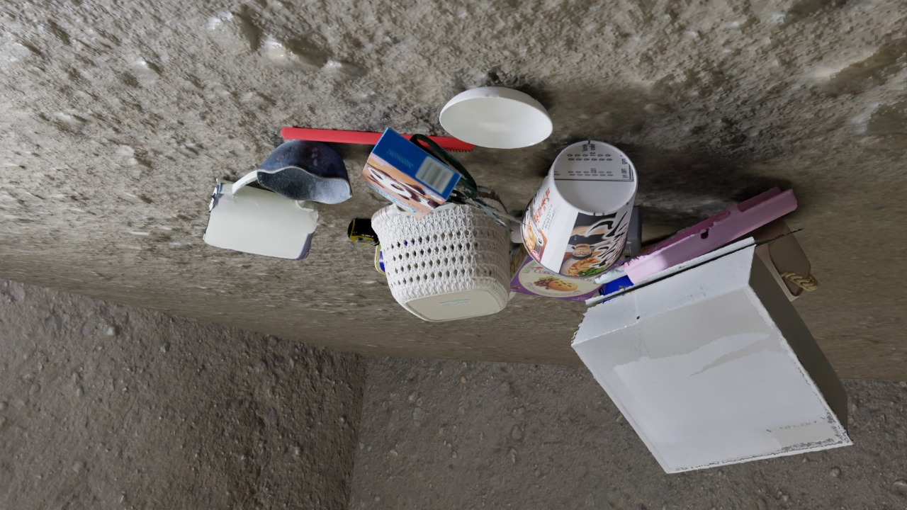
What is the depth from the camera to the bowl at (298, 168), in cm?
75.0
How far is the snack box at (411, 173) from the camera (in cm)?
69.7
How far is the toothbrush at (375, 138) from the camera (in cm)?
70.6
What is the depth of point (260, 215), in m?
0.879
